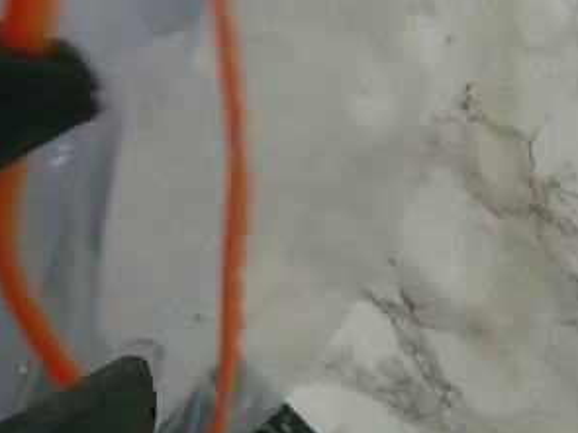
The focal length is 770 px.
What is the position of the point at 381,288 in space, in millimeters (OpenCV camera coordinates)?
(53, 42, 440)

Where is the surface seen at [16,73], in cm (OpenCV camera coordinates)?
(-6.1, -3.2, 18.7)

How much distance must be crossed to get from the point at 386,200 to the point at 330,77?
0.097m

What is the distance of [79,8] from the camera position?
0.593 meters

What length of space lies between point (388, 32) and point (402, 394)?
0.214 meters

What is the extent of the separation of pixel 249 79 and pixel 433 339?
0.238 m

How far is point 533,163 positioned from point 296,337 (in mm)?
185

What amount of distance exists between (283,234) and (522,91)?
182 millimetres

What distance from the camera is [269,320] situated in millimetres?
499

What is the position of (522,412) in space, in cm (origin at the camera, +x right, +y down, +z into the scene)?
(11.5, 9.7, 36.4)

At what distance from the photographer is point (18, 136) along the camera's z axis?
19.4cm

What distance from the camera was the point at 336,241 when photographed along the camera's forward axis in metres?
0.469

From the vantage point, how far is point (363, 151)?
0.465m

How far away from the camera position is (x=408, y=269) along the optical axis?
0.428 meters

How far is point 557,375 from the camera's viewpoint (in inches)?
13.95

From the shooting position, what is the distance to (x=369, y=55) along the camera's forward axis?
474mm

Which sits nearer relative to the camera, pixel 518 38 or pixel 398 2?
pixel 518 38

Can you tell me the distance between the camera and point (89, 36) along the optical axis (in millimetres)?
602

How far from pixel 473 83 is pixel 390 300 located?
12.9cm
